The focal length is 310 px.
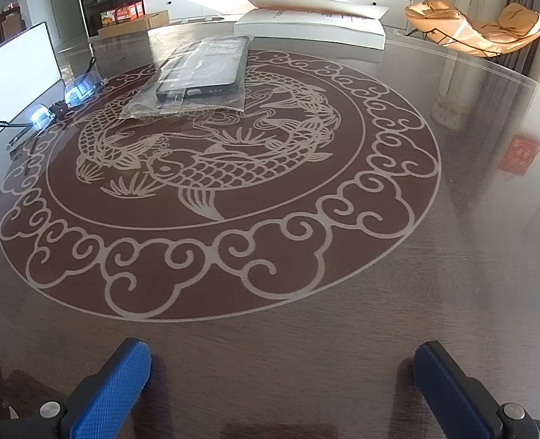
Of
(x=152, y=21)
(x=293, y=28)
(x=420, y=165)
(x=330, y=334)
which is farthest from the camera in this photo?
(x=152, y=21)

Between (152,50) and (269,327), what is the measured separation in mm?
426

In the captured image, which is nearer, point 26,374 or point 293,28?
point 26,374

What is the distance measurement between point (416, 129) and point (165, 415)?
9.53 inches

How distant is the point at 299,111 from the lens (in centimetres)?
23.1

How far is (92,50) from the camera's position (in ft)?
1.509

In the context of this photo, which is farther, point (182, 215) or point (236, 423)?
point (182, 215)

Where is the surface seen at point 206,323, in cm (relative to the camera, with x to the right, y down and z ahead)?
(-2.6, 4.2, 12.0)

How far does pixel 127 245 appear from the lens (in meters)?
0.148

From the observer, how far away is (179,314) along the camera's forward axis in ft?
0.404

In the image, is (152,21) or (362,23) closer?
(362,23)

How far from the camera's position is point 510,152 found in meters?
0.209

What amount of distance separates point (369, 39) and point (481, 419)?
428 millimetres

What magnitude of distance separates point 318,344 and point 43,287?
0.141 metres

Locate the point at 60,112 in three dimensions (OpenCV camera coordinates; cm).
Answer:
(-21.5, -11.7, 25.8)

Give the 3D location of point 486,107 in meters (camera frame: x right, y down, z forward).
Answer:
(0.232, -0.130, 0.266)

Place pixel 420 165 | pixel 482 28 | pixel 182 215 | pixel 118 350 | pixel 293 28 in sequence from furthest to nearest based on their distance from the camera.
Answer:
pixel 482 28 → pixel 293 28 → pixel 420 165 → pixel 182 215 → pixel 118 350

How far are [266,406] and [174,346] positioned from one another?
0.044 metres

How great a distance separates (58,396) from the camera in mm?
95

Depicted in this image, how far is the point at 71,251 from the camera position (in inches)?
5.78

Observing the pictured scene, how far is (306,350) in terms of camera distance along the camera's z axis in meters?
0.112

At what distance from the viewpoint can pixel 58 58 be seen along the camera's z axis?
1.617ft

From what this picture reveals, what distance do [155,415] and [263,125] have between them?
18.9cm
